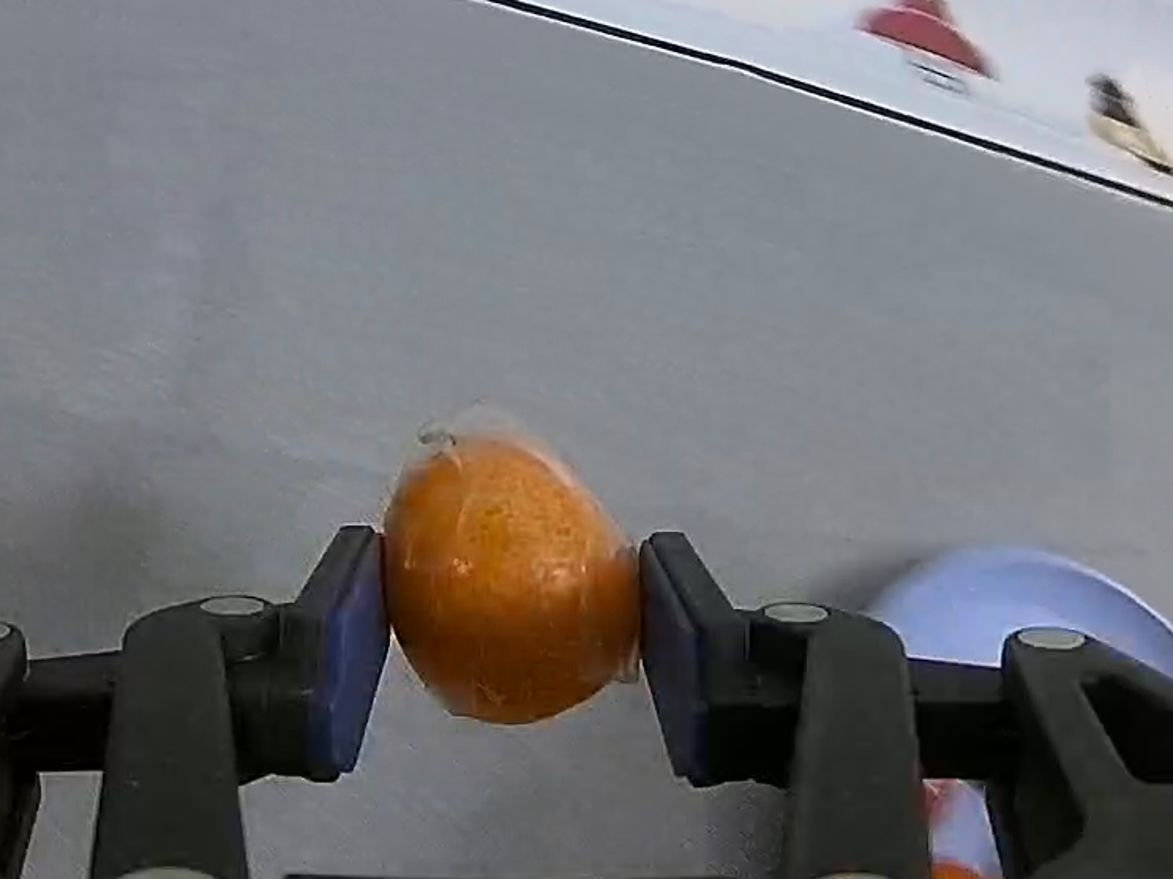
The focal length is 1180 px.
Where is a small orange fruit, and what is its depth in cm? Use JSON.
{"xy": [509, 575], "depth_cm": 14.2}
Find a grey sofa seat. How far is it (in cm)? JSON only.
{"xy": [82, 248], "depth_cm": 30.5}
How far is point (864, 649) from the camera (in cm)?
9.6
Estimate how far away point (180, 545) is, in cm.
26.7
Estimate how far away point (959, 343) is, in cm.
42.2
